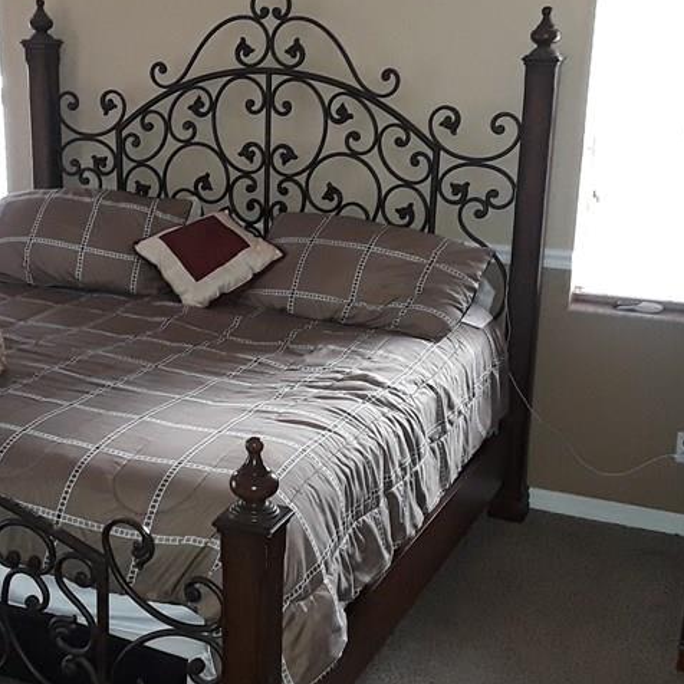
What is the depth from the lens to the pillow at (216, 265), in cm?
428.4
